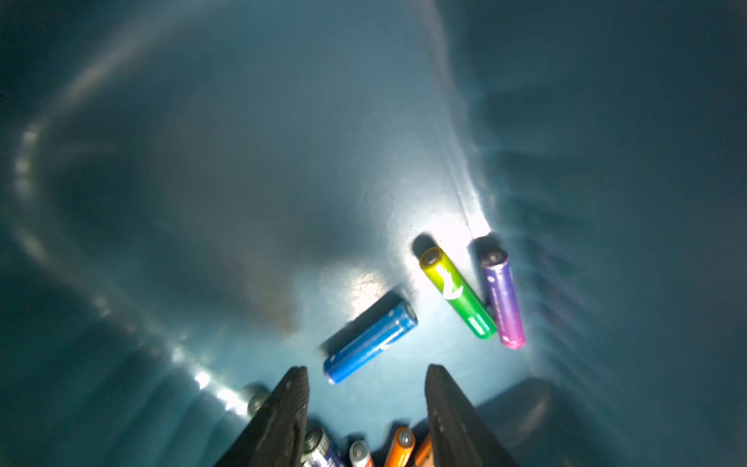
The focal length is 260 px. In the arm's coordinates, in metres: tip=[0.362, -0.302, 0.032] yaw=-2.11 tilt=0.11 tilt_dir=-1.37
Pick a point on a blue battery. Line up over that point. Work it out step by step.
Blue battery: pixel (398, 322)
Spot straight below the gripper: (368, 352)
Error right in the picture ≈ 0.011 m
Error up in the picture ≈ 0.013 m
Picture right, in the arm's axes = (cos(yaw), sin(yaw)) = (cos(-2.11), sin(-2.11)) = (-0.513, -0.858)
Picture up, in the arm's axes = (-sin(yaw), cos(yaw)) = (0.858, -0.513)
Move = error right × picture right + error up × picture up = 0.011 × (-0.513, -0.858) + 0.013 × (0.858, -0.513) = (0.006, -0.016) m
Target = tip + move = (0.362, -0.302) + (0.006, -0.016) = (0.368, -0.318) m
Distance to move = √(0.006² + (-0.016)²) = 0.017 m
Already lined up (within 0.02 m)? 0.017 < 0.02, so yes
